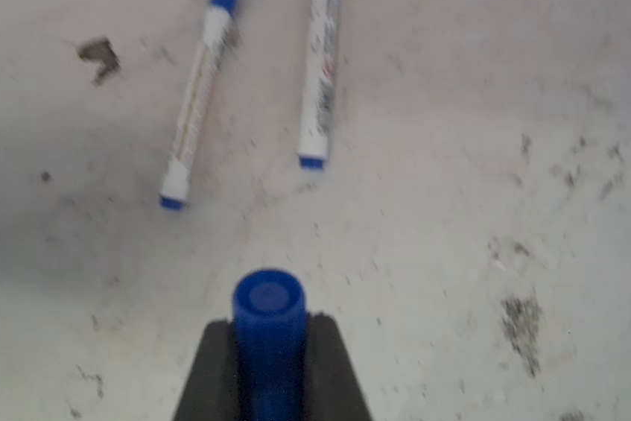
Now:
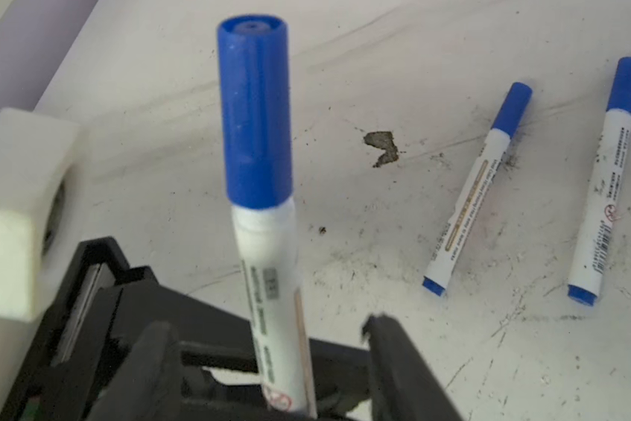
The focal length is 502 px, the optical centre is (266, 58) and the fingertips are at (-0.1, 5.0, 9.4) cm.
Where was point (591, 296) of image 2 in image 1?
[319, 160]
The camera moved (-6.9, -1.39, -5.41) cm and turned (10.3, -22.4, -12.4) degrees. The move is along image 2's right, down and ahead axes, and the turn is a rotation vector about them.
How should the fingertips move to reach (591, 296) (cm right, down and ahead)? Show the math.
Match in image 1: (319, 160)
Lens distortion: small
Without the rotation = (319, 160) rotated by (-10.3, 22.4, 12.4) degrees = (507, 314)
Disparity in x = 507 - 591 = -84 px
Pixels from centre = 507 - 266 = 241 px
Depth = (focal length * move right - pixels from centre * move ahead) / disparity = (502 * (-6.9) - 241 * (-5.41)) / (-84) = (-3463.8 - (-1303.81)) / (-84) = -2159.99 / (-84) = 25.7 cm
Right of the camera: about 16.7 cm
Down from the camera: about 11.4 cm
Offset = (right, down, depth) - fingertips = (16.7, 11.4, 25.7) - (-0.1, 5.0, 9.4) = (16.8, 6.4, 16.3) cm
Would closing now pinch that exact spot? no
